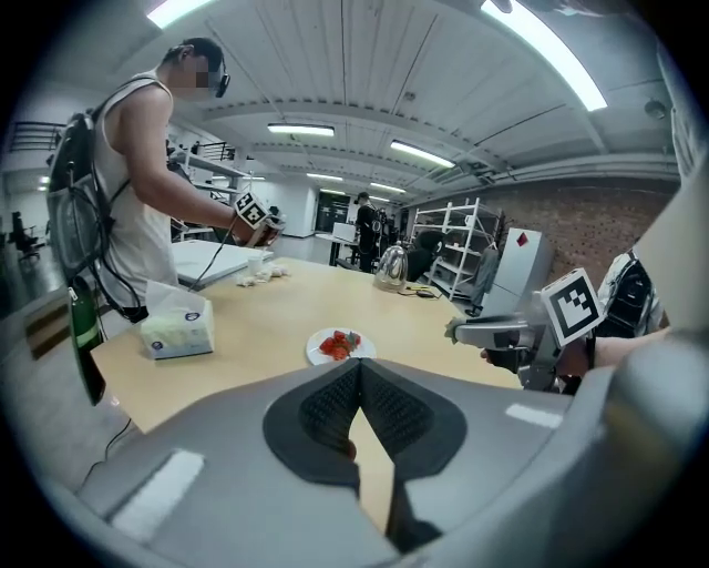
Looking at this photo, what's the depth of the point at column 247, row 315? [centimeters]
39.6 centimeters from the camera.
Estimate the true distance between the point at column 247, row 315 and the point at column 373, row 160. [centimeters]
Looks like 449.6 centimeters.
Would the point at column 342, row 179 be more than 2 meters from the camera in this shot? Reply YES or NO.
YES.
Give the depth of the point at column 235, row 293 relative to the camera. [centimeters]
It's roughly 48.2 centimeters from the lens.
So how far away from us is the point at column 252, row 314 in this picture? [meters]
About 0.407 meters.
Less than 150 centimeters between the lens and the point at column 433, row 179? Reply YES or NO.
NO.
